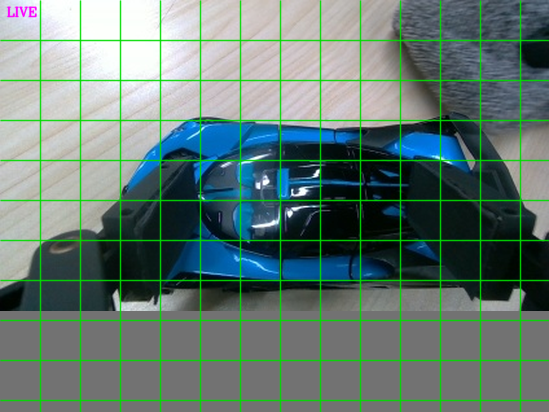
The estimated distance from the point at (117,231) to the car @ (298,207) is 5 cm.
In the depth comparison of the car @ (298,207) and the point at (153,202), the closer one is the point at (153,202).
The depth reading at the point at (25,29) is 17 cm.
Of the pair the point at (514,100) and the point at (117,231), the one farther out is the point at (514,100).
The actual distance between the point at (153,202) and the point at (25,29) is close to 18 cm.
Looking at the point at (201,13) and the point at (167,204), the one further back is the point at (201,13).
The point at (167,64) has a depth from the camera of 16 cm.
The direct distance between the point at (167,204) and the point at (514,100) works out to 17 cm.
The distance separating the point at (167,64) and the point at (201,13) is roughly 5 cm.
